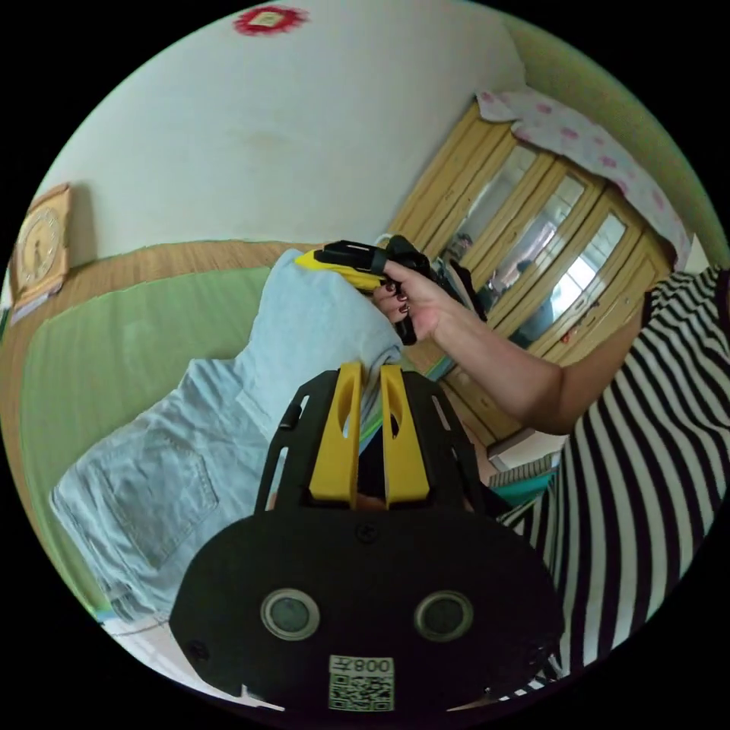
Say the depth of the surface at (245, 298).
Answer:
Relative to the camera, the surface at (245, 298) sits at a depth of 0.754 metres.
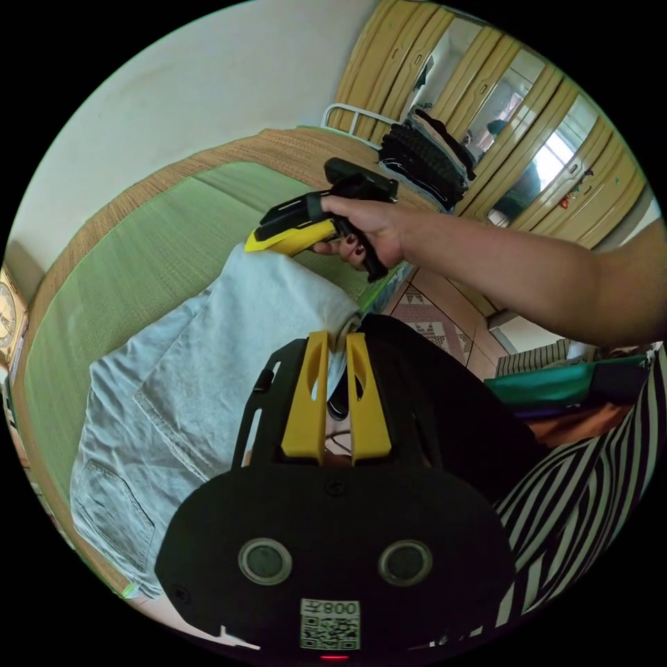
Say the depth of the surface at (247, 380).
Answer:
Relative to the camera, the surface at (247, 380) sits at a depth of 0.320 metres.
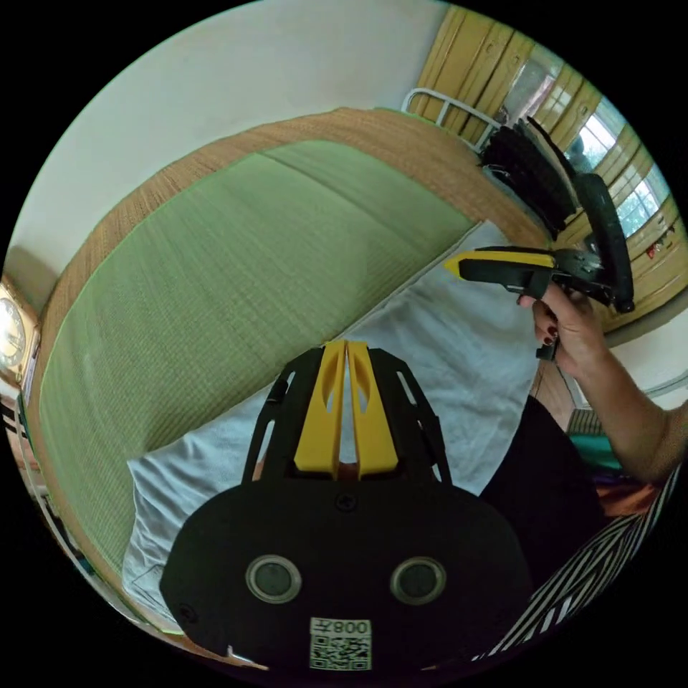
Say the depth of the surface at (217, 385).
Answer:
Relative to the camera, the surface at (217, 385) sits at a depth of 0.260 metres.
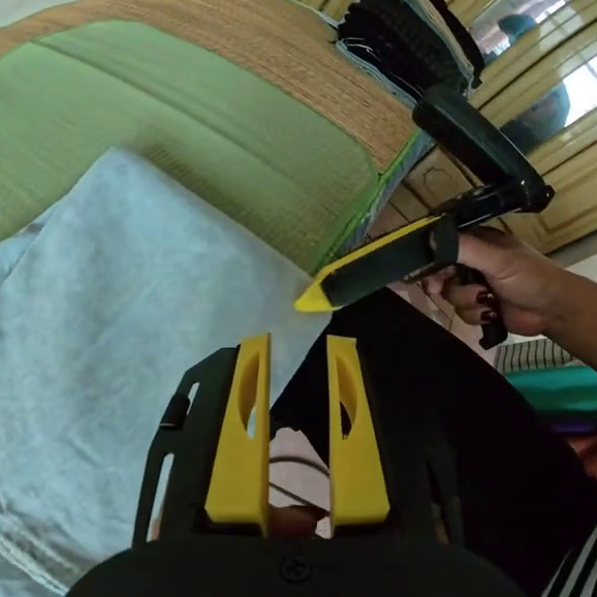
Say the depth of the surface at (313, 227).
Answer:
Relative to the camera, the surface at (313, 227) sits at a depth of 0.416 metres.
